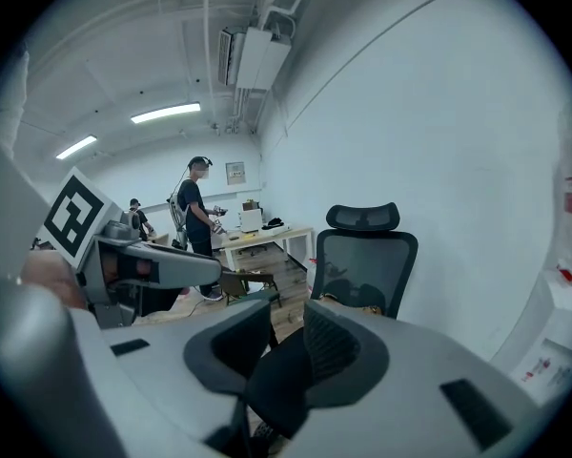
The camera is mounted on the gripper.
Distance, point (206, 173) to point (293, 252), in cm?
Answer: About 172.0 cm.
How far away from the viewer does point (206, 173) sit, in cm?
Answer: Somewhere near 150.7 cm.
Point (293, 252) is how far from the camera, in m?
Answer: About 2.379 m from the camera.
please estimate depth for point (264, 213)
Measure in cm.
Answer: Point (264, 213) sits about 365.6 cm away.
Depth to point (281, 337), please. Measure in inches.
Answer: Roughly 40.3 in.
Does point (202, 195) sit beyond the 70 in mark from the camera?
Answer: Yes.
